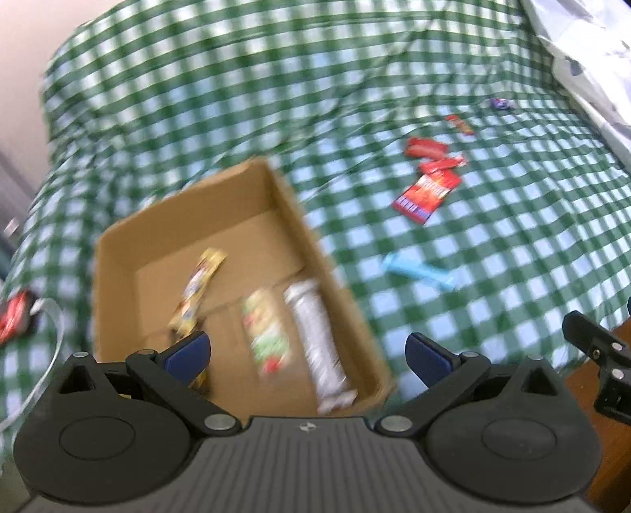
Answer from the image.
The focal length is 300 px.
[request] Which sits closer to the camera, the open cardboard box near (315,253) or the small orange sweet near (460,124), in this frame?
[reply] The open cardboard box is closest.
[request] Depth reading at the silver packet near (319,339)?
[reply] 34 cm or so.
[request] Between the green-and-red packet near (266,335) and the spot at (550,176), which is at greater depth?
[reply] The more distant is the spot at (550,176).
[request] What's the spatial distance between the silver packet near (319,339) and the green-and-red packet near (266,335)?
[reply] Estimated: 6 cm.
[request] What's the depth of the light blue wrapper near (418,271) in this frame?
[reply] I'd say 41 cm.
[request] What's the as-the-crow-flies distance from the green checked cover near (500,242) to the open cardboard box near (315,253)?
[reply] Approximately 31 cm.
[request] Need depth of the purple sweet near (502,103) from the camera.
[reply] It's 56 cm away.
